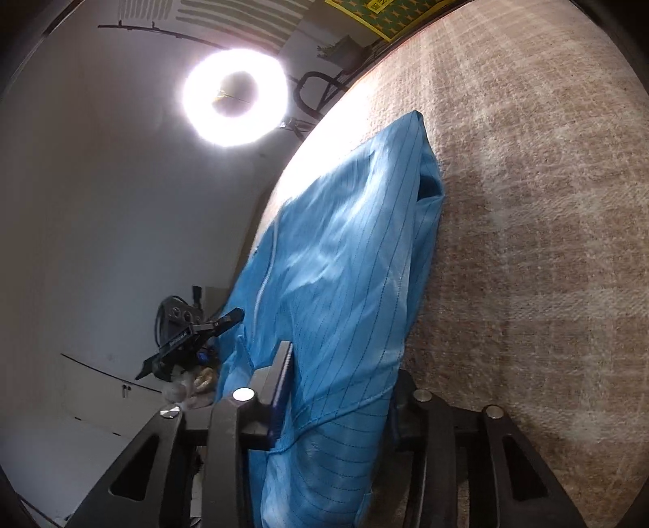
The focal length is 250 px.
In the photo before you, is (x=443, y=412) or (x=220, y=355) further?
(x=220, y=355)

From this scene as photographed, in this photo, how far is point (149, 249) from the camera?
2115mm

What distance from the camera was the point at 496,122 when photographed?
3.49 inches

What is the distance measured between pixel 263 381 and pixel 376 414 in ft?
0.148

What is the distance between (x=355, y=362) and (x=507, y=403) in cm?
6.0

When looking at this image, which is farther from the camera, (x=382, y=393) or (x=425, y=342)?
(x=425, y=342)

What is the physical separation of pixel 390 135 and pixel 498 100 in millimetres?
72

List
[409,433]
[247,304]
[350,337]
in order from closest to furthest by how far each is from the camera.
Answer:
1. [409,433]
2. [350,337]
3. [247,304]

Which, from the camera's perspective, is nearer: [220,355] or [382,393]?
[382,393]

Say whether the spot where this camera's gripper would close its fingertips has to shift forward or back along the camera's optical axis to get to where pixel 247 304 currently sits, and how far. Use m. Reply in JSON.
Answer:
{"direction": "forward", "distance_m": 0.113}

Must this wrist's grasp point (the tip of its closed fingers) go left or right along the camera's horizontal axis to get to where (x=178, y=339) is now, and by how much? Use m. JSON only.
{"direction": "left", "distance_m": 0.159}

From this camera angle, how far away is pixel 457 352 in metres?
0.091

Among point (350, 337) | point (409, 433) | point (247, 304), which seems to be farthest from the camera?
point (247, 304)

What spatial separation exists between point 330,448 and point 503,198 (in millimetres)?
121

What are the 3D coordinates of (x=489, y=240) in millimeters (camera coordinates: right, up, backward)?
(69, 16, -88)

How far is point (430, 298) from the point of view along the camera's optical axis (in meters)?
0.111

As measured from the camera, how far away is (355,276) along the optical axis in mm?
96

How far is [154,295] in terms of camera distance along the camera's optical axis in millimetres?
2133

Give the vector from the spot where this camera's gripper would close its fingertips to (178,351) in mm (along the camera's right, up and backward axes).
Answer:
(-164, -43, -107)

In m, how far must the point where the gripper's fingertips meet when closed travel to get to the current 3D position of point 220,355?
0.211

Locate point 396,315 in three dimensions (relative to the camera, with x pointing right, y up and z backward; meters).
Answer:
(0.025, -0.013, -0.086)

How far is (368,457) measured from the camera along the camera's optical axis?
7.4cm

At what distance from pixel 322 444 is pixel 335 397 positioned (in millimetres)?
20

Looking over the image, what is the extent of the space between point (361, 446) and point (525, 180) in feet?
0.403

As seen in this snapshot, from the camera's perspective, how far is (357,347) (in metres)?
0.085

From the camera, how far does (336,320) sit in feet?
0.319

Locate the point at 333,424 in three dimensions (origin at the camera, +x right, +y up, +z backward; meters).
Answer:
(0.003, -0.051, -0.078)
